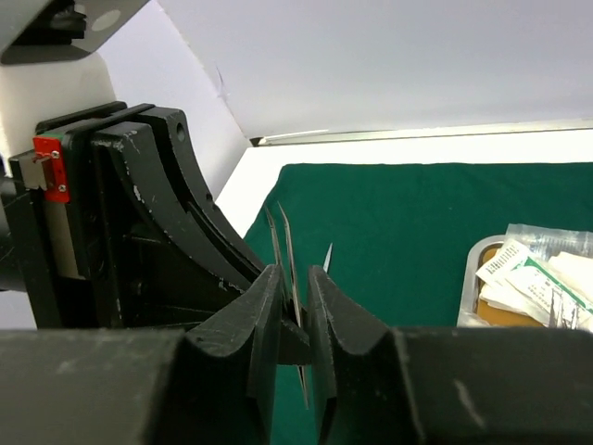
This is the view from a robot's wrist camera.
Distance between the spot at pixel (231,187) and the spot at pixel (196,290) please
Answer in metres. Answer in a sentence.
distance from the spot at pixel (231,187) to the spot at pixel (196,290) is roughly 0.662 m

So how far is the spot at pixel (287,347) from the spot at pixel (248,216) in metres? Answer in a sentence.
The straight-line distance between the spot at pixel (287,347) and the spot at pixel (248,216) is 0.556 m.

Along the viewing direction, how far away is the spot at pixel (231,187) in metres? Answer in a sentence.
The distance between the lens and the spot at pixel (231,187) is 0.790 m.

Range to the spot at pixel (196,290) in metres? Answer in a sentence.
The distance from the camera to the spot at pixel (196,290) is 0.143 m.

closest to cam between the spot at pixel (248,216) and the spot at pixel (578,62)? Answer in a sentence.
Of the spot at pixel (248,216) and the spot at pixel (578,62), the lower depth value goes to the spot at pixel (578,62).

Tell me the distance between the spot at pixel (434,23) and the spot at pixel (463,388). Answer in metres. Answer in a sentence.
As the crow flies, the spot at pixel (434,23) to the spot at pixel (463,388) is 0.597 m.

